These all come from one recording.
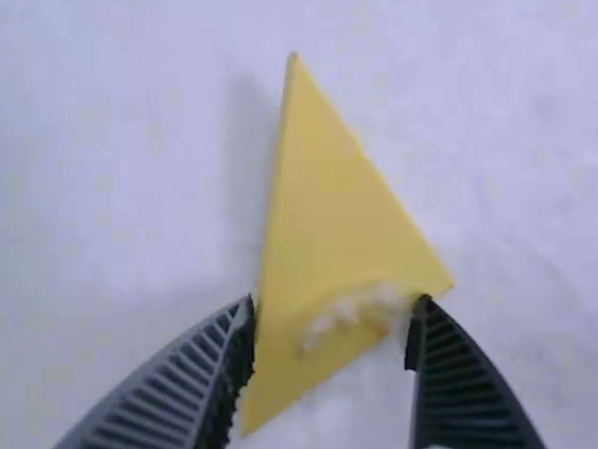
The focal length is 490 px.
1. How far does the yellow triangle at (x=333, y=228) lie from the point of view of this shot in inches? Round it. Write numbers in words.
five inches
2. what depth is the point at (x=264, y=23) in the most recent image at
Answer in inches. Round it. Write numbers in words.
five inches
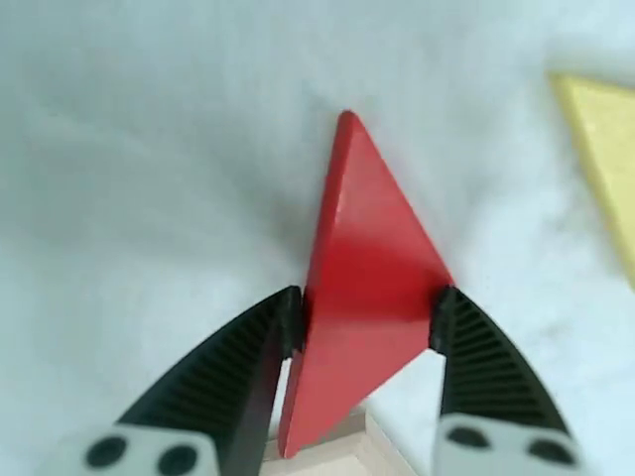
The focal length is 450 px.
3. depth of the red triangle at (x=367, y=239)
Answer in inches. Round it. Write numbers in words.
five inches
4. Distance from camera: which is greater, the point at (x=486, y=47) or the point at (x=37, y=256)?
the point at (x=37, y=256)
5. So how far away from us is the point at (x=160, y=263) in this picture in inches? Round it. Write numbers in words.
five inches
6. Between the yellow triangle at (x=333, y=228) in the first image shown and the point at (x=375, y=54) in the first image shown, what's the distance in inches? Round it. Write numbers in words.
two inches
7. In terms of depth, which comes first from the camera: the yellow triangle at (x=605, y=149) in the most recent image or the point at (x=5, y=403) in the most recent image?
the yellow triangle at (x=605, y=149) in the most recent image
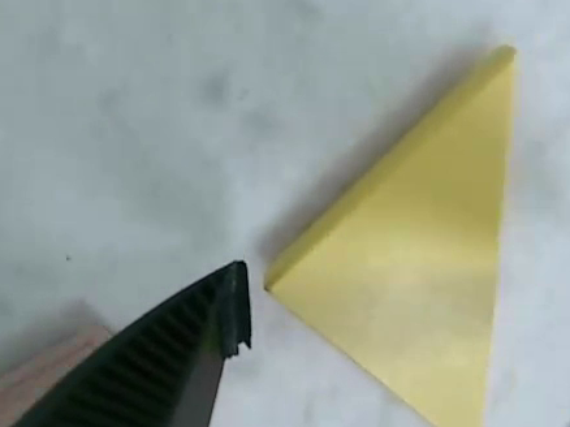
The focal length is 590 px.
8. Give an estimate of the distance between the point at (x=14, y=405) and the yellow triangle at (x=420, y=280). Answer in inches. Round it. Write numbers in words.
four inches
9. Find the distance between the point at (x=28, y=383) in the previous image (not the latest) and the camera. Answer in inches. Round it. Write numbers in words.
seven inches
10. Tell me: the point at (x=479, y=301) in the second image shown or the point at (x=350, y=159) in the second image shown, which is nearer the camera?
the point at (x=350, y=159) in the second image shown
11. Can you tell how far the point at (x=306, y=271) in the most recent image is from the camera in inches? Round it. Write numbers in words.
five inches
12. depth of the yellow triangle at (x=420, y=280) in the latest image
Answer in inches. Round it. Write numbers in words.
five inches
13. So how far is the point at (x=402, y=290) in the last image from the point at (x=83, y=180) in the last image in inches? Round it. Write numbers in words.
three inches
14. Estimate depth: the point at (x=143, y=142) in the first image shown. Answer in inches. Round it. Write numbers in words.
five inches
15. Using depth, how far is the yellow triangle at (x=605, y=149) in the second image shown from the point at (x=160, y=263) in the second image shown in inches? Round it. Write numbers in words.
five inches
